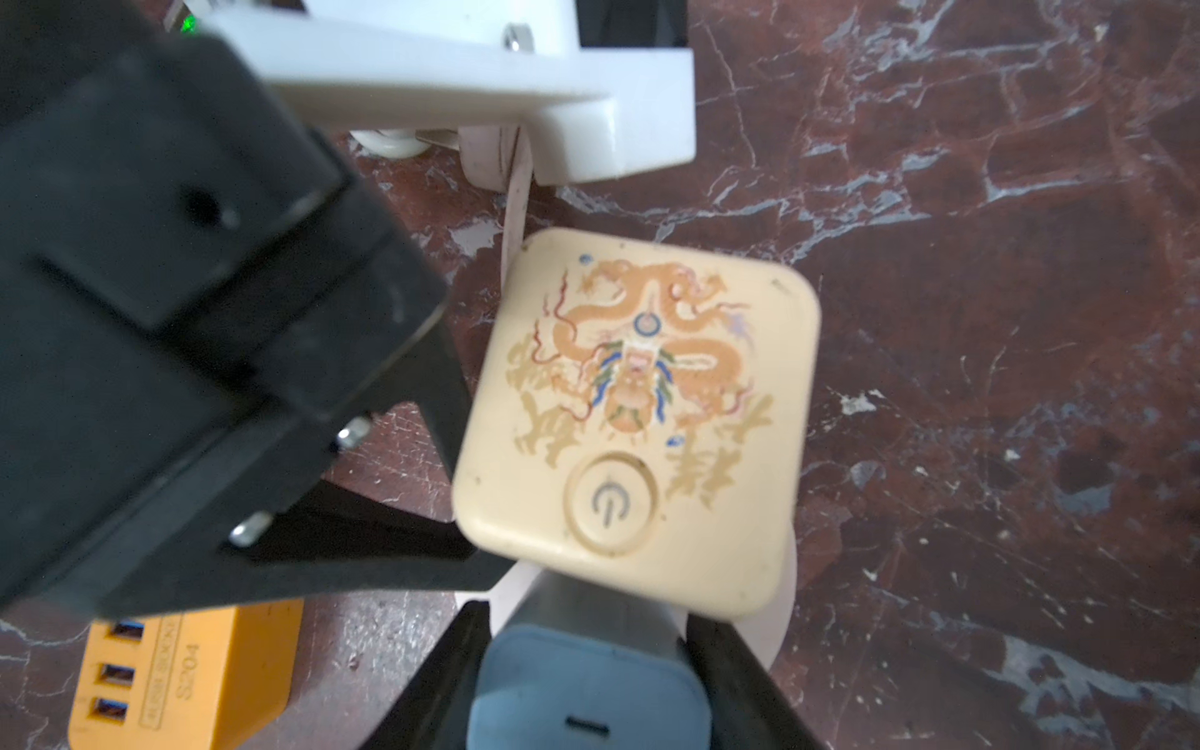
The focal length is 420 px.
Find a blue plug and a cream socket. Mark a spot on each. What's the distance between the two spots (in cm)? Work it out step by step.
Blue plug: at (584, 695), depth ≈ 7.4 cm
Cream socket: at (642, 402), depth ≈ 7.5 cm
Gap across the image ≈ 4.9 cm
Depth gap = 7.5 − 7.4 = 0.1 cm
Distance = √(gap across the image² + depth gap²) = √(4.9² + 0.1²) = 4.9 cm
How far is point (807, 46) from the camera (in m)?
0.172
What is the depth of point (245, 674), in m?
0.137
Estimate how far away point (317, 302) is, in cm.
4.1
